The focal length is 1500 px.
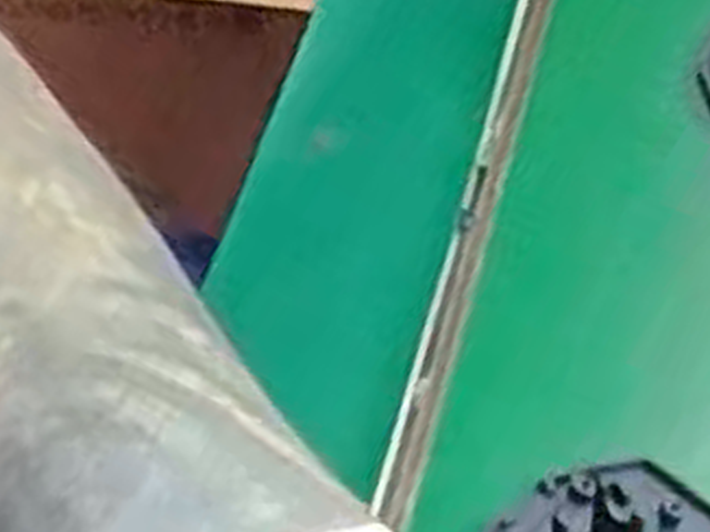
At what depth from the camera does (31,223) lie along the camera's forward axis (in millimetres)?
264

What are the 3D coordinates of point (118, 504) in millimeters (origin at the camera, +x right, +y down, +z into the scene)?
(-34, 34, 215)

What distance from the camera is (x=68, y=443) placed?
22.5 centimetres

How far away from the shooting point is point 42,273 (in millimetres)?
255

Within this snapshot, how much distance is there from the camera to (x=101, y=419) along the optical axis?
22.8 centimetres

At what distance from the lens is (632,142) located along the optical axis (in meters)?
0.394

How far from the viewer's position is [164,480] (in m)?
0.219

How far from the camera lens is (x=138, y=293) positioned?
0.255 m

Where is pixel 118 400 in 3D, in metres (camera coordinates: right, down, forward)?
(-0.036, 0.021, 0.231)

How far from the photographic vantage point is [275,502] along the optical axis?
0.221m

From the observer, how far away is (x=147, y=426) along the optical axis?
22.6 centimetres

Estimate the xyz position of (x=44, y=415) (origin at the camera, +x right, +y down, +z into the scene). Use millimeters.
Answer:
(-47, 23, 231)
